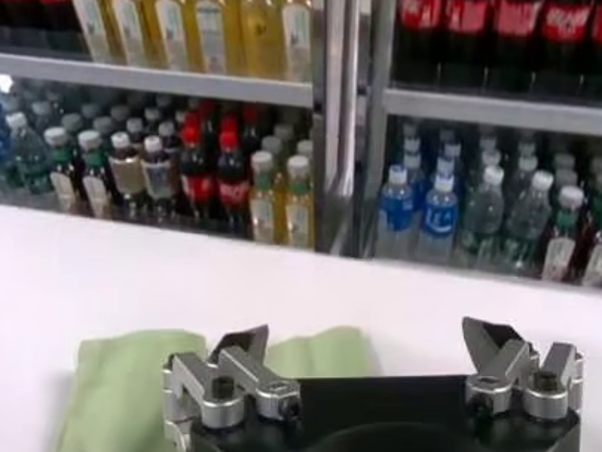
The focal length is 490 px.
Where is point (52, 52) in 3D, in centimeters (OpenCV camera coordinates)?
(-44.0, -30.9, 93.2)

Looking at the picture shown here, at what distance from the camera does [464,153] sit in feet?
3.057

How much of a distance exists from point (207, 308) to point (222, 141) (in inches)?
25.97

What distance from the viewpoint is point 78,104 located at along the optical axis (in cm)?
114.9

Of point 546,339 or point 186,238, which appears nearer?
point 546,339

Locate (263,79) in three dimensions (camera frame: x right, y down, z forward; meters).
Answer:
(-0.059, -0.241, 0.824)

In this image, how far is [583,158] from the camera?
2.968ft

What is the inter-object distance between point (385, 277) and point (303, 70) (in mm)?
572

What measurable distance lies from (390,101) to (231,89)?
10.57 inches

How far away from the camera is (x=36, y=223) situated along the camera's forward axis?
1.219 feet

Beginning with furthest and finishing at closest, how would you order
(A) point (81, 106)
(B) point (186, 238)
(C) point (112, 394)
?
(A) point (81, 106) → (B) point (186, 238) → (C) point (112, 394)

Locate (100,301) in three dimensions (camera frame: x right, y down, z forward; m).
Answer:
(-0.117, 0.044, 0.305)

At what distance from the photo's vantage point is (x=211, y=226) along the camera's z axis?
1.031 m

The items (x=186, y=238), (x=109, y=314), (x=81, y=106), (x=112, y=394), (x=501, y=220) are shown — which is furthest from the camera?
(x=81, y=106)

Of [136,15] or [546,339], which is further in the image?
[136,15]

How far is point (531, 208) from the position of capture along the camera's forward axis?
80.3 centimetres

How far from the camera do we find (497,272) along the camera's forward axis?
88.8 cm

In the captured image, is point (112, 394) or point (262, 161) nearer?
point (112, 394)

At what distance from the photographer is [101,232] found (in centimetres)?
35.8

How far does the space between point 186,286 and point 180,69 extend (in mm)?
652

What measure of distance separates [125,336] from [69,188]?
877mm

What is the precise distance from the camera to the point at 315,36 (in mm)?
713

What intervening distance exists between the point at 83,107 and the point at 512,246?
36.92 inches
